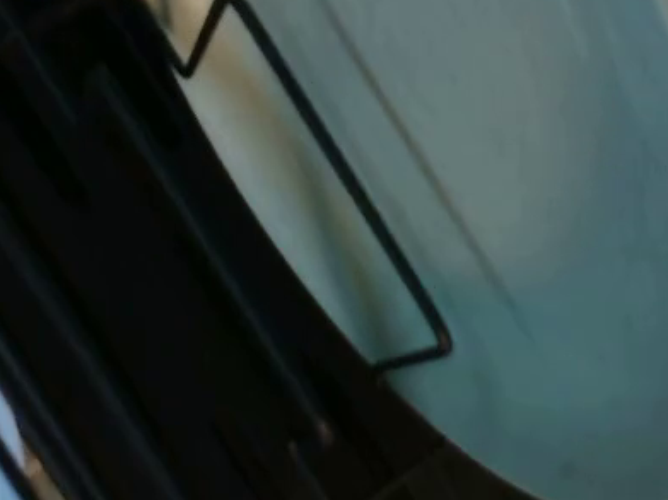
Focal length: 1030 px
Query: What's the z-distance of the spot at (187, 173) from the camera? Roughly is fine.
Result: 300 millimeters
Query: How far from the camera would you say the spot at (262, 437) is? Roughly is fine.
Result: 296 millimeters
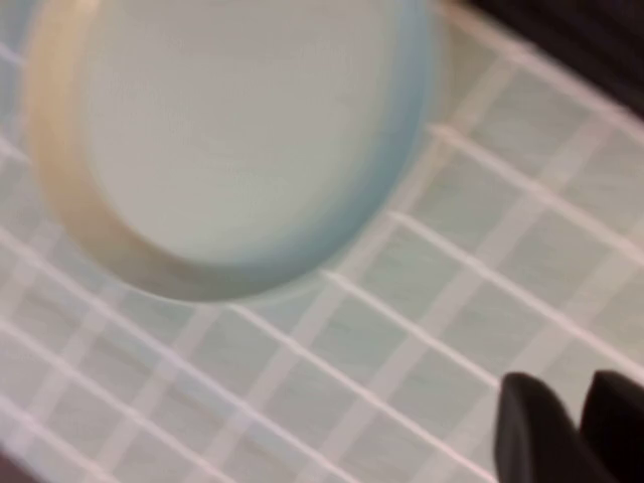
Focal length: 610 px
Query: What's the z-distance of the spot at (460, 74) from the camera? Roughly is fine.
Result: 279 millimeters
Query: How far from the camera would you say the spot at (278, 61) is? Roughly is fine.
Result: 295 millimeters
